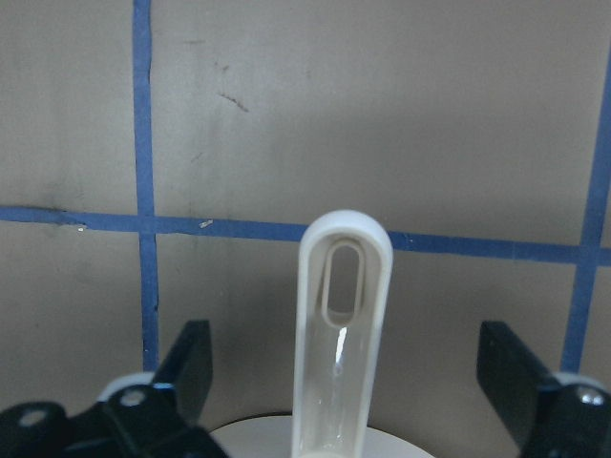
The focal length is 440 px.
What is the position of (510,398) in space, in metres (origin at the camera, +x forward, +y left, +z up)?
(0.121, -0.055, -0.047)

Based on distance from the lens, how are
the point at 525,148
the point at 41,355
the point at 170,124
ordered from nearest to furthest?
1. the point at 525,148
2. the point at 170,124
3. the point at 41,355

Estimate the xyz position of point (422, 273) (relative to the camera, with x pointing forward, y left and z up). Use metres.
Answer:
(0.233, -0.059, -0.024)

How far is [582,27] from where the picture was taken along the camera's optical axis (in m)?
0.208

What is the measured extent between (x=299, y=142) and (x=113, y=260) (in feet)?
0.417

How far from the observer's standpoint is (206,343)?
14.2 cm

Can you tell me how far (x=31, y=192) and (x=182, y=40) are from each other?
0.407 ft

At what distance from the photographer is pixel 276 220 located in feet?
0.783

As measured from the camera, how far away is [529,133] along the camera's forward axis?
21.7cm

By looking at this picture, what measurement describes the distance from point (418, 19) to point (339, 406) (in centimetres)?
20.8

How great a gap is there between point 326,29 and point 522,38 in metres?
0.095

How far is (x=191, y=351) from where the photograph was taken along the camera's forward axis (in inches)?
4.86

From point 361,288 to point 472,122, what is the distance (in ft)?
0.334

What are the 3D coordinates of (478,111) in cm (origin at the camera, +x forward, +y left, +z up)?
(21.9, -8.4, 5.8)

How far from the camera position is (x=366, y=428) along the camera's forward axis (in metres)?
0.247

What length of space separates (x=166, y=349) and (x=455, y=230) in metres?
0.176

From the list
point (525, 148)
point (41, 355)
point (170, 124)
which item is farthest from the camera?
point (41, 355)

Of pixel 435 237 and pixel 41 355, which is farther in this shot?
pixel 41 355

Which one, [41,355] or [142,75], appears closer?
[142,75]

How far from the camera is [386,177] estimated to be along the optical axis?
228mm

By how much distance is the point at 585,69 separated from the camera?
210 mm

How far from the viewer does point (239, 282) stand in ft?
0.807

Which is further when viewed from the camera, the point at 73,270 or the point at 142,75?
the point at 73,270
